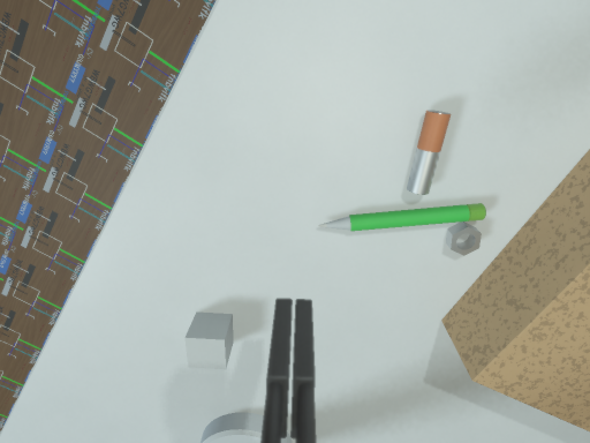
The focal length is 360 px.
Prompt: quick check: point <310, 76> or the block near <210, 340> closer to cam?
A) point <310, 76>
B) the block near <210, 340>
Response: A) point <310, 76>

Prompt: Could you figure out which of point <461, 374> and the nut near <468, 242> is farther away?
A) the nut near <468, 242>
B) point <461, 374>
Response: B) point <461, 374>

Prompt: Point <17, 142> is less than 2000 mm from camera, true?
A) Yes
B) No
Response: A) Yes

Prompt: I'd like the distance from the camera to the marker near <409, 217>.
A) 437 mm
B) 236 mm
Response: B) 236 mm

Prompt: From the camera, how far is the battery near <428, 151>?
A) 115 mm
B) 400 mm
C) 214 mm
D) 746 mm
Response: C) 214 mm

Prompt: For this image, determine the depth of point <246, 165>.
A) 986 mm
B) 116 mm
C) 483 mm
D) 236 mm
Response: D) 236 mm

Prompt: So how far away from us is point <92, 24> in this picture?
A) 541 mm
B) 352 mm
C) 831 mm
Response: C) 831 mm

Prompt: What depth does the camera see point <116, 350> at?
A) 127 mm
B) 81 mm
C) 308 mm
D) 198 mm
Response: C) 308 mm

